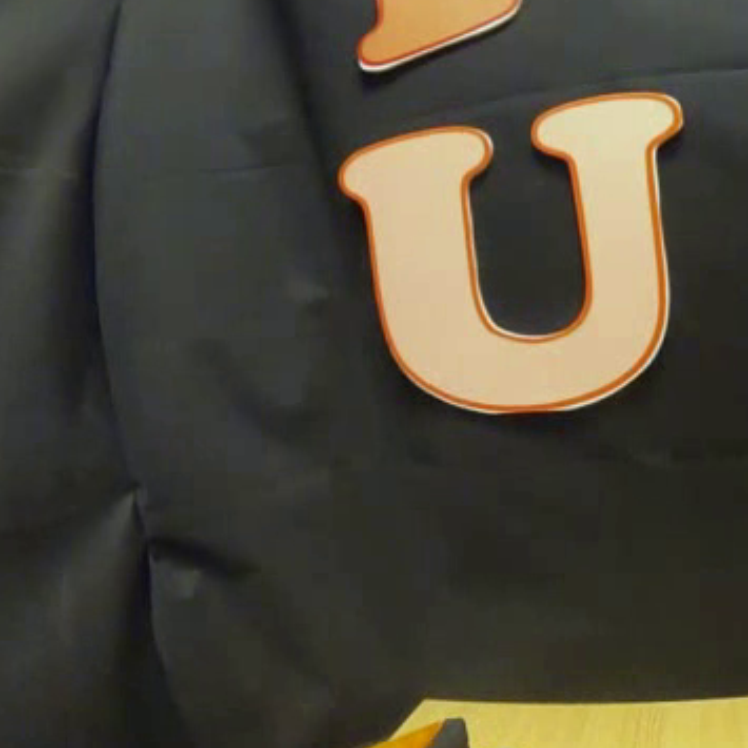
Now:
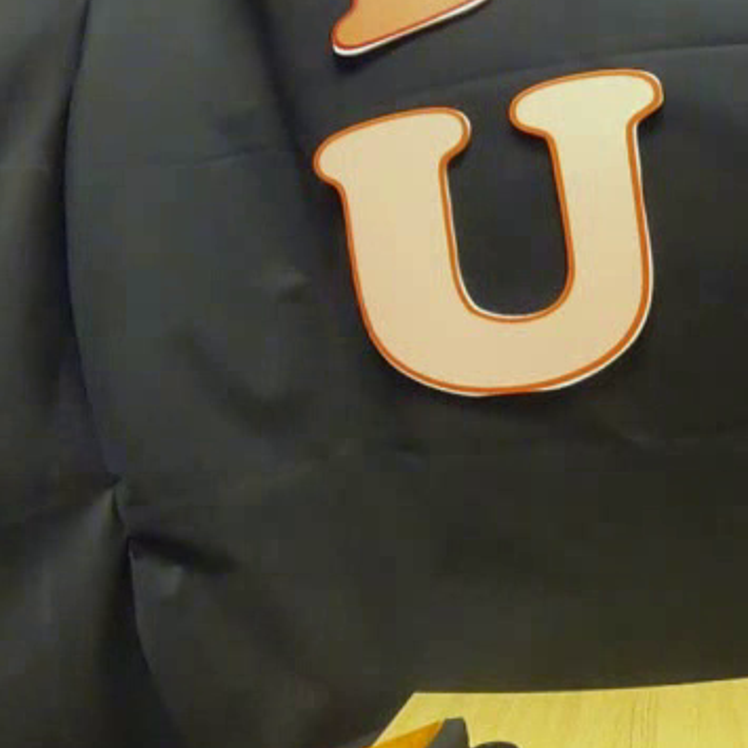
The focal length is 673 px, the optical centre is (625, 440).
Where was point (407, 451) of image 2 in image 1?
[424, 465]
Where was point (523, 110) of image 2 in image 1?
[545, 131]
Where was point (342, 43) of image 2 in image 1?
[367, 58]
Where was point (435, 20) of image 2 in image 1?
[459, 37]
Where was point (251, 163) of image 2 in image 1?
[277, 176]
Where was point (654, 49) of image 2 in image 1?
[675, 71]
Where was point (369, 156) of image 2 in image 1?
[393, 173]
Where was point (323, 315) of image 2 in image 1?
[345, 329]
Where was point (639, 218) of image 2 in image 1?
[657, 241]
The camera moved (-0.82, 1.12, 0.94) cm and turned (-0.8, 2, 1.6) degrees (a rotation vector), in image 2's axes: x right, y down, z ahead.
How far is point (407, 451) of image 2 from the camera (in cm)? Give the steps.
Same point in image 1: (424, 465)
Lens distortion: too large to triangulate
Depth ≈ 59.2 cm
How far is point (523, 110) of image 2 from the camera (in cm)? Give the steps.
Same point in image 1: (545, 131)
Lens distortion: too large to triangulate
Depth ≈ 51.5 cm
